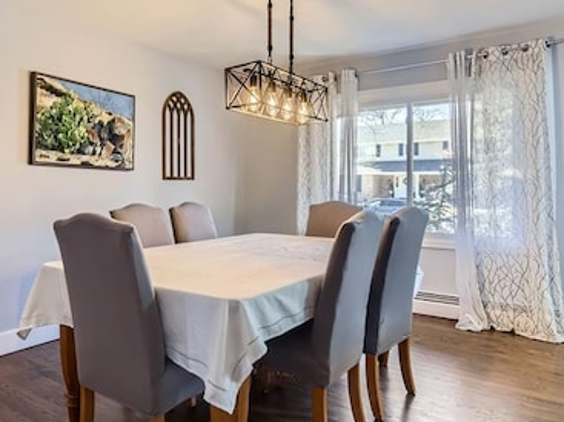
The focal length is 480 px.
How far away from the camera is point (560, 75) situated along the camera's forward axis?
154 inches

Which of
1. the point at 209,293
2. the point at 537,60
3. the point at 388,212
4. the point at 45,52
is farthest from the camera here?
the point at 388,212

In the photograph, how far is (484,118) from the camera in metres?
4.04

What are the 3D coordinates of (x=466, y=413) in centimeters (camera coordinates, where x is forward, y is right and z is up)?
(258, 86, -97)

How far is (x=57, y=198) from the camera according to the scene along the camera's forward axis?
10.8ft

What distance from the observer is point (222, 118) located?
5056 mm

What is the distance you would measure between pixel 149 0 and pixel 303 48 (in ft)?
5.56

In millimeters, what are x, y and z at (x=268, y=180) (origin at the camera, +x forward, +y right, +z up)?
(5219, -175, 345)

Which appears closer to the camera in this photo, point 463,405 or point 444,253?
point 463,405

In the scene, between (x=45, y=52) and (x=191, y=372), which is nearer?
(x=191, y=372)

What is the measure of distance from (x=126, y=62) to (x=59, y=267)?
234 cm

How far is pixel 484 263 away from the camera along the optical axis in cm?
412

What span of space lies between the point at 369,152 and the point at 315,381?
121 inches

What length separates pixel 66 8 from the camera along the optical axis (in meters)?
3.00

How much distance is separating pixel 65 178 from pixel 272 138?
2.42m

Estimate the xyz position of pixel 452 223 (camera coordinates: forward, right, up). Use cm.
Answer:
(444, 143, -9)

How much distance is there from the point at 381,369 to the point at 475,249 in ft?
4.95

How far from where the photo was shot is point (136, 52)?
12.8 ft

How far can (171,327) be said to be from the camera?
1.72 m

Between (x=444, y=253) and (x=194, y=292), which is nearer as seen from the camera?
(x=194, y=292)

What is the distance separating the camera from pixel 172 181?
440 centimetres

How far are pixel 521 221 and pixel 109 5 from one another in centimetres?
342

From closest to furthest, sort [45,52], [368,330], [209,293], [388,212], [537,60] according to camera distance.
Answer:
1. [209,293]
2. [368,330]
3. [45,52]
4. [537,60]
5. [388,212]
